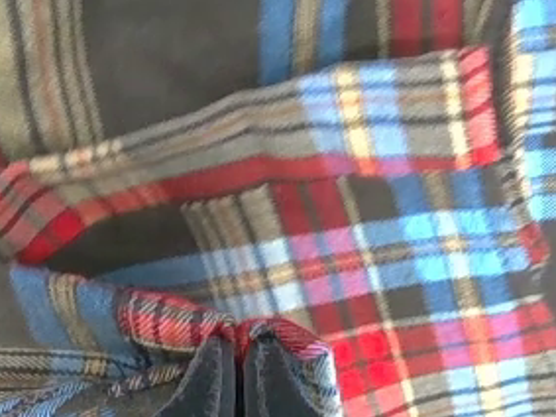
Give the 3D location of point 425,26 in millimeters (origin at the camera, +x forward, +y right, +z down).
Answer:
(186, 34, -42)

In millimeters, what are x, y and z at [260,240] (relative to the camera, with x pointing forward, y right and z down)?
(187, -4, 8)

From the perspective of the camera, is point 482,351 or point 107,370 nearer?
point 107,370

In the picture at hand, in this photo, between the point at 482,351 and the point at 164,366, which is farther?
the point at 482,351

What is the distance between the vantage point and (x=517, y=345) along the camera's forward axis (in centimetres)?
19.9

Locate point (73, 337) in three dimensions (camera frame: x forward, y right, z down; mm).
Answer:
(168, -45, 28)

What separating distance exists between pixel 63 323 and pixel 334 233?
0.067 meters

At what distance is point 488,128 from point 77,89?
0.317 feet

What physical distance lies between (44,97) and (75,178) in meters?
0.020

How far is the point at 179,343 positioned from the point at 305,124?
5.8 cm

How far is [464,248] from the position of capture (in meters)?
0.192

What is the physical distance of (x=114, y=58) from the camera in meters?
0.176

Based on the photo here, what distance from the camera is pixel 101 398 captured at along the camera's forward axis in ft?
0.562

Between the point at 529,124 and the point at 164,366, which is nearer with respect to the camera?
the point at 164,366

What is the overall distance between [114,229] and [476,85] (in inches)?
3.60

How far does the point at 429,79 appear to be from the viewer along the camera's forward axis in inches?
7.07

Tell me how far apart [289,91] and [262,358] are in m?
0.071

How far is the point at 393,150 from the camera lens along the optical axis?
0.602ft

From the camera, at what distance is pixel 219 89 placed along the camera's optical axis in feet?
0.591

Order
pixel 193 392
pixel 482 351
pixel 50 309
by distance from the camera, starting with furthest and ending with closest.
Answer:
1. pixel 482 351
2. pixel 50 309
3. pixel 193 392

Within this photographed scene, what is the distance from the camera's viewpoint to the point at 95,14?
17.4cm

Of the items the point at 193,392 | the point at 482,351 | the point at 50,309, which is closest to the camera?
the point at 193,392

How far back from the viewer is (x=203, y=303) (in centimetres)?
18.7
